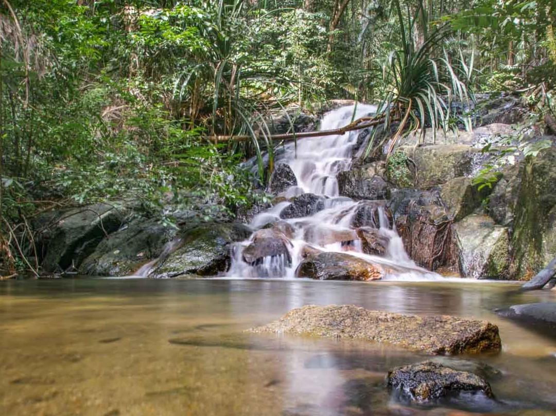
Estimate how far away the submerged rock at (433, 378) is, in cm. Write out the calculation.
Edge pixels: (387, 385), (485, 380)
Actual size ≈ 33.7 cm
Size in pixels = √((485 - 387)² + (385 - 380)²) = 98 px
Focal length ≈ 470 px
Depth = focal length × actual size / size in pixels = 470 × 33.7 / 98 = 161.6 cm
